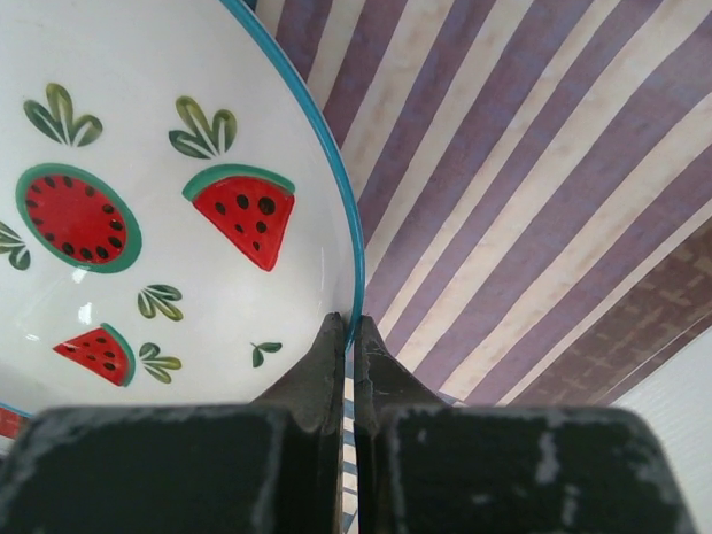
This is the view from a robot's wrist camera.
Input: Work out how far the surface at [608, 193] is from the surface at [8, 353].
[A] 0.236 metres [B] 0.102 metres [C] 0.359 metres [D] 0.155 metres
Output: [A] 0.236 metres
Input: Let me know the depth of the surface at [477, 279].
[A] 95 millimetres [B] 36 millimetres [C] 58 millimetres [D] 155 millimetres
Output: [D] 155 millimetres
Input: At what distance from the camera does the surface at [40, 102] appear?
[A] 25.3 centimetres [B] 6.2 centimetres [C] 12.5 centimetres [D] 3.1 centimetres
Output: [C] 12.5 centimetres
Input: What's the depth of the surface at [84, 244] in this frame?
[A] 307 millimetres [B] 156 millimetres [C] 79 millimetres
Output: [B] 156 millimetres
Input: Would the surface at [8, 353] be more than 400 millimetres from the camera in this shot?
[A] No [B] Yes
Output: [A] No
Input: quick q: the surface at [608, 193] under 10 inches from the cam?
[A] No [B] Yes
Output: [B] Yes
